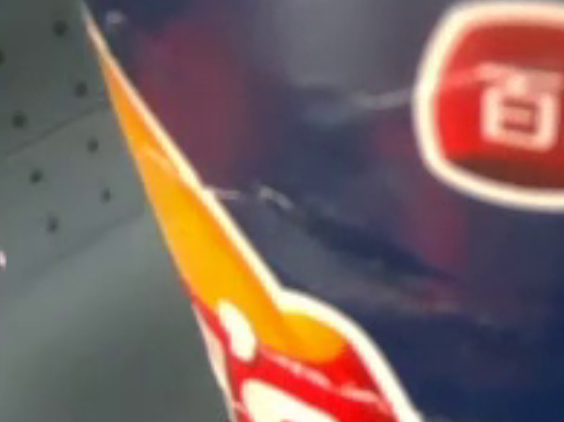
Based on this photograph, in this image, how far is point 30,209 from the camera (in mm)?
367

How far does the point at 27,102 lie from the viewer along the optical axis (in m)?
0.35

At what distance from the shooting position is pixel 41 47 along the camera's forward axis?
13.47 inches

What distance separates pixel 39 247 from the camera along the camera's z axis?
1.230ft

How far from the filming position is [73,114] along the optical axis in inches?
14.29

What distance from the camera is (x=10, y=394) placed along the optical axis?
0.34m

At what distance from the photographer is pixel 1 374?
13.69 inches

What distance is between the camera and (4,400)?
340mm
